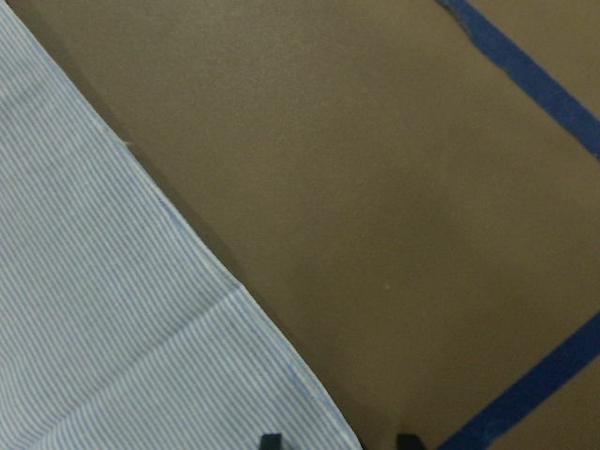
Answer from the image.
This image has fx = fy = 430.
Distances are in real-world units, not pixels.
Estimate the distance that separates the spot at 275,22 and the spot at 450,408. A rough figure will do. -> Taking depth into account, the spot at 275,22 and the spot at 450,408 are 157 mm apart.
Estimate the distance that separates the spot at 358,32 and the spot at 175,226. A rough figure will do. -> Taking depth into account, the spot at 358,32 and the spot at 175,226 are 103 mm apart.
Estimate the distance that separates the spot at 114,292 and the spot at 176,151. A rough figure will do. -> Taking depth into account, the spot at 114,292 and the spot at 176,151 are 61 mm apart.
